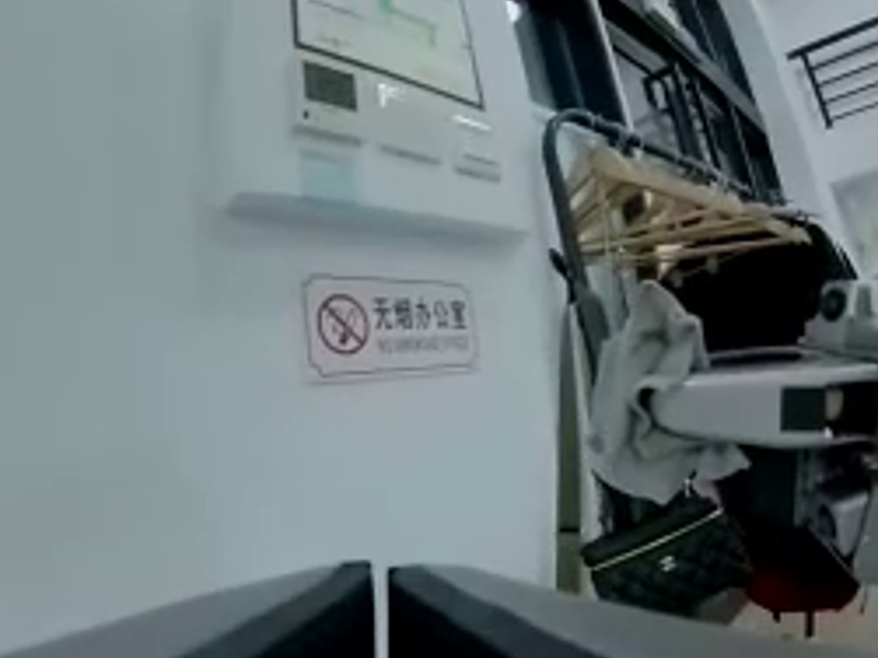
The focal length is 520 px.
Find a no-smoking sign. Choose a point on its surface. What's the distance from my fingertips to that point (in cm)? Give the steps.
Where the fingertips would meet: at (420, 556), depth ≈ 11.0 cm
No-smoking sign: at (362, 323), depth ≈ 58.2 cm
Ahead = object depth - fingertip depth = 58.2 - 11.0 = 47.2 cm
Right of the fingertips ≈ -3.3 cm
Down from the fingertips ≈ -4.3 cm
Straight-line distance = √(ahead² + right² + down²) = √(47.2² + (-3.3)² + (-4.3)²) = 47.5 cm
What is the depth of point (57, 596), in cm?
34.6
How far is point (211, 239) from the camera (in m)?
0.494
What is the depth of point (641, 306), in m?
0.224
